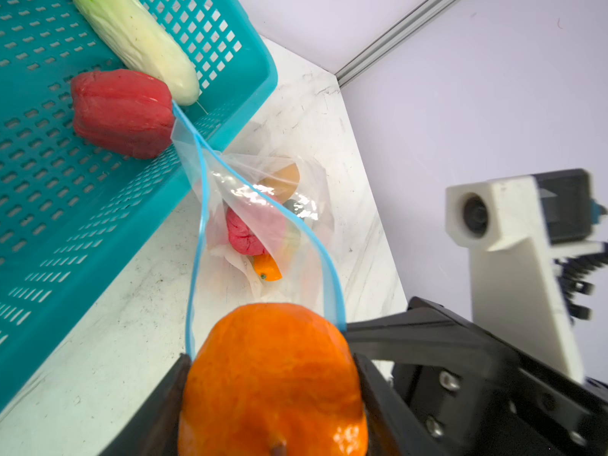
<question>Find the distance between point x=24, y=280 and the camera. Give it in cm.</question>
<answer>About 14.7 centimetres.</answer>
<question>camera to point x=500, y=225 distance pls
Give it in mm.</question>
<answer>It's about 125 millimetres away.</answer>
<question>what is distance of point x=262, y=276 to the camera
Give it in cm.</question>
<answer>The camera is 29.7 centimetres from point x=262, y=276.</answer>
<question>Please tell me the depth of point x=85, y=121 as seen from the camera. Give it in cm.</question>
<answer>It's roughly 17.3 centimetres from the lens.</answer>
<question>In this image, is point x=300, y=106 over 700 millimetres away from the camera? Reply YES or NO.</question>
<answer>NO</answer>
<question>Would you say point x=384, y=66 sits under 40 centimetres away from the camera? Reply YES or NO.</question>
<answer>NO</answer>
